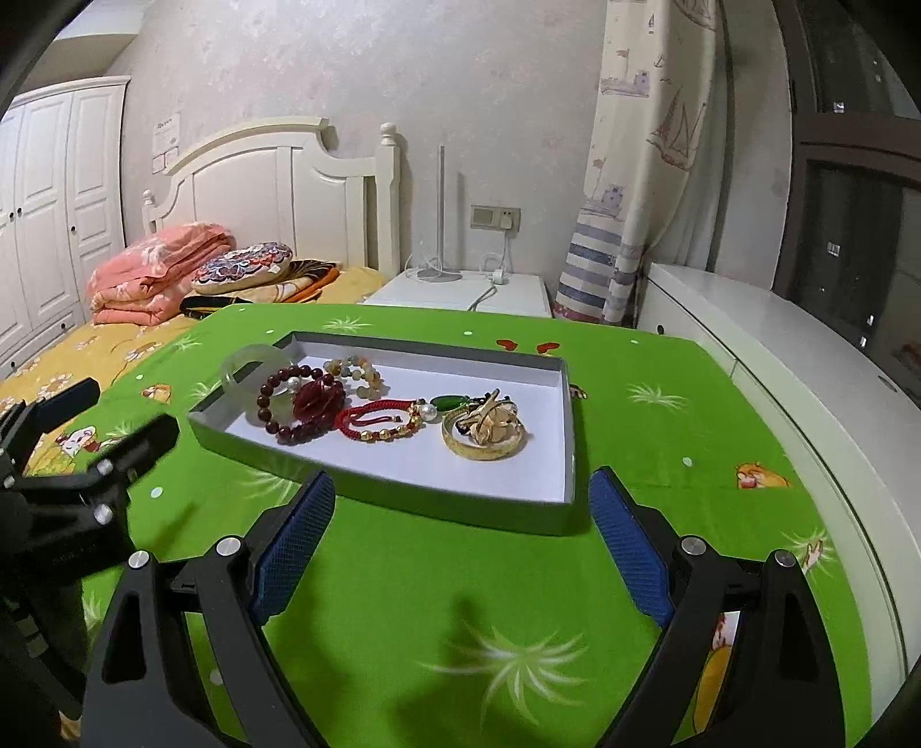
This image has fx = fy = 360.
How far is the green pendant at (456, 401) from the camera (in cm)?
31.0
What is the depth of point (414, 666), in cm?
12.6
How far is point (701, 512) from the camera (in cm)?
19.6
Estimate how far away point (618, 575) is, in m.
0.17
